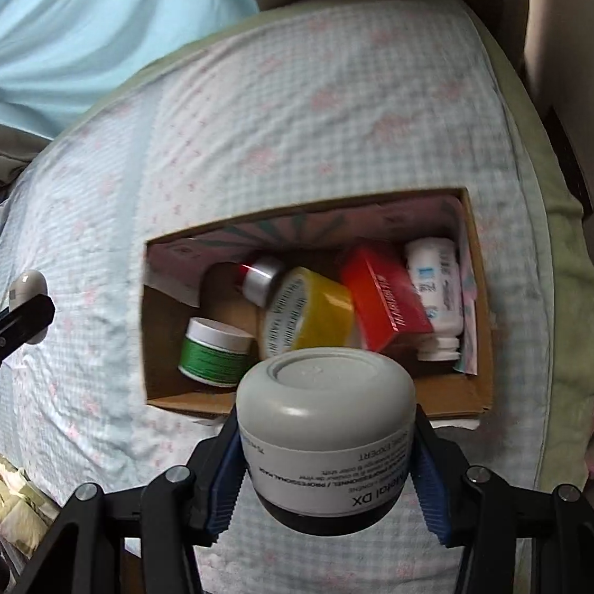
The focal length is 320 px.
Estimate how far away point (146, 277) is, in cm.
30.1
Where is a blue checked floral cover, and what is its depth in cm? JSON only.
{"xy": [272, 142], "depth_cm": 37.6}
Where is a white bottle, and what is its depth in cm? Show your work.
Location: (436, 295)
Endpoints: (429, 237), (444, 361)
Apparent size = sqrt((444 - 429)^2 + (361 - 237)^2) = 125 px
Real size: about 10.8 cm
Depth = focal length * real size / apparent size = 320 * 10.8 / 125 = 27.6 cm
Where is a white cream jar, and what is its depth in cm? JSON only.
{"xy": [327, 433], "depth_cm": 7.4}
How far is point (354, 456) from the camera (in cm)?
7.4
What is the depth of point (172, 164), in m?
0.429
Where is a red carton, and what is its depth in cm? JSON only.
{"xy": [388, 300], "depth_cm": 25.1}
